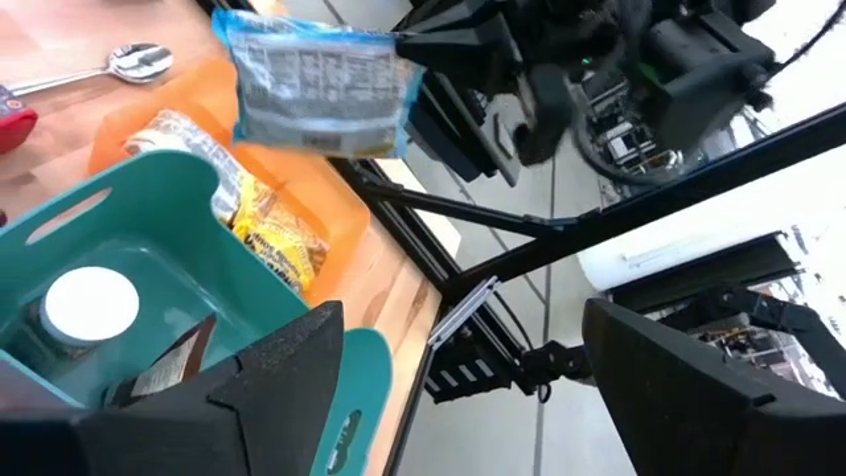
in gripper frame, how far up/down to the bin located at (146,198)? Down 2.8 cm
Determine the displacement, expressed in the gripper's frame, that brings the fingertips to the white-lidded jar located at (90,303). Left 20.2 cm / down 6.0 cm / forward 11.8 cm
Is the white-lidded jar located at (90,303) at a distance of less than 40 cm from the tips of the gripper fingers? Yes
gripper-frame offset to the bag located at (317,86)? Left 8.9 cm / up 5.6 cm / forward 22.9 cm
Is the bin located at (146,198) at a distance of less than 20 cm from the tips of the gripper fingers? No
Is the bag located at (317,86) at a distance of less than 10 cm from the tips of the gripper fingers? No
